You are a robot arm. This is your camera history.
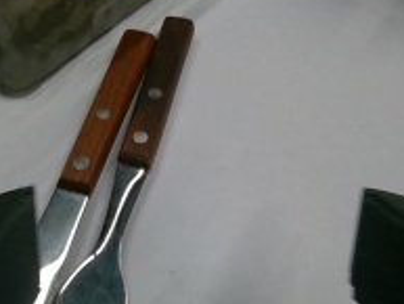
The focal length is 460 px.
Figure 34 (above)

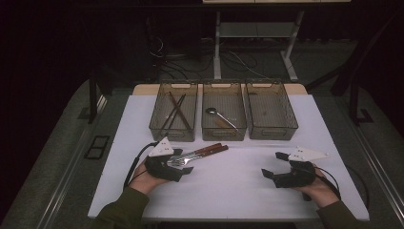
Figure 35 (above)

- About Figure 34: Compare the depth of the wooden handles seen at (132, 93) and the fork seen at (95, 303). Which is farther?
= wooden handles
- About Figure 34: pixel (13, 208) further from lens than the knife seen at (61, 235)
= No
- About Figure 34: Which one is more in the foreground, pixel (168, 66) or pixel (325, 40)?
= pixel (168, 66)
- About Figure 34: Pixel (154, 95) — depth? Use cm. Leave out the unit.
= 19.4
